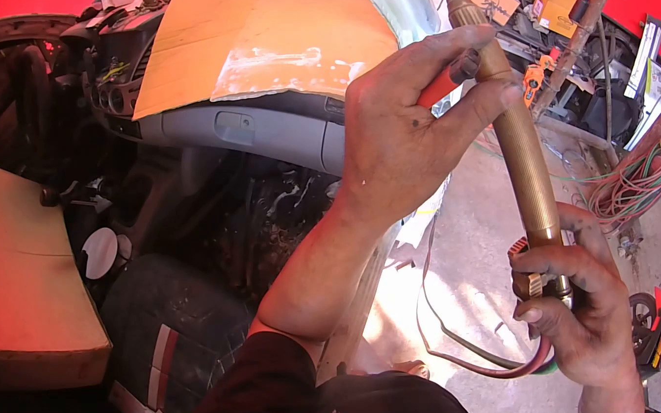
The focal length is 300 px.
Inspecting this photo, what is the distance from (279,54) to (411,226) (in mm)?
1199

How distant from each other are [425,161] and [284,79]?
0.318 meters

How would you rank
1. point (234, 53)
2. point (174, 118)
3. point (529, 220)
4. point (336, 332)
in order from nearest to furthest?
point (529, 220), point (234, 53), point (174, 118), point (336, 332)

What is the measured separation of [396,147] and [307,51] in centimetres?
35.1

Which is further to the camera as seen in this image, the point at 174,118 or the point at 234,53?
the point at 174,118

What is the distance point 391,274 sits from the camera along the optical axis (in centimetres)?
162.3

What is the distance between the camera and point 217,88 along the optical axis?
434 mm

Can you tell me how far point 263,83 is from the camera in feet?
1.334

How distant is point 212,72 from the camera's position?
0.450 m

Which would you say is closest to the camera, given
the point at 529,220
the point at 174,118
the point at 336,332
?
the point at 529,220

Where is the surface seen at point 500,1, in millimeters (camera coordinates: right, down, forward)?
(1361, -1728, 1758)

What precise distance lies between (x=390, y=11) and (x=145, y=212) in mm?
825

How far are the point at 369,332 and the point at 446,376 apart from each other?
478 millimetres

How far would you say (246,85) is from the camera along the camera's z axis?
1.354 ft

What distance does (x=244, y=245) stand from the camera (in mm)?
960

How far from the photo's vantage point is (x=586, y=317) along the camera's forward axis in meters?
0.131

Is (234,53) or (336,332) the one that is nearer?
(234,53)

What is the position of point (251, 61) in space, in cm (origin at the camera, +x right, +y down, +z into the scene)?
(-13.4, -23.7, 44.0)

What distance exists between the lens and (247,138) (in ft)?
2.032

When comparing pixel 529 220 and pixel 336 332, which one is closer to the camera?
pixel 529 220

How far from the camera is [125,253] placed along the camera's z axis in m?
0.752

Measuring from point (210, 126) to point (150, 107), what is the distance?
6.39 inches

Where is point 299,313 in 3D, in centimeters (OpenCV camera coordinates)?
(-3.3, 10.8, 28.9)
